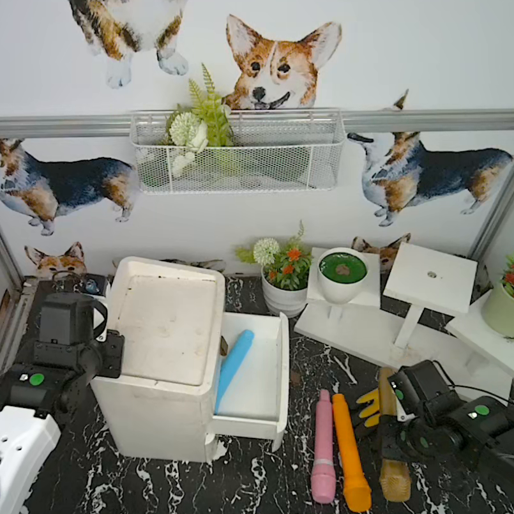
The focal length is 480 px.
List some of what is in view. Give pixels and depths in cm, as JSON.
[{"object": "green fern with white flower", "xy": [189, 135], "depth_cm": 83.5}, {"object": "white cup green inside", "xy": [341, 272], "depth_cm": 92.5}]
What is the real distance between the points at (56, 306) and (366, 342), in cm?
72.4
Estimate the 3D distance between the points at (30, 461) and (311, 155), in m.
0.69
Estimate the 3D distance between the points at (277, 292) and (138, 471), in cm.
47.7
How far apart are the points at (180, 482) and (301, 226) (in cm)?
60.8
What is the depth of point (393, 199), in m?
1.12
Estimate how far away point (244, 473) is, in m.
0.91
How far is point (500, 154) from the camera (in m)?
1.03
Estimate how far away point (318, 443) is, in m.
0.92
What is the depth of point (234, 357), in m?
0.95
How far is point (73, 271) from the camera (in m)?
1.27
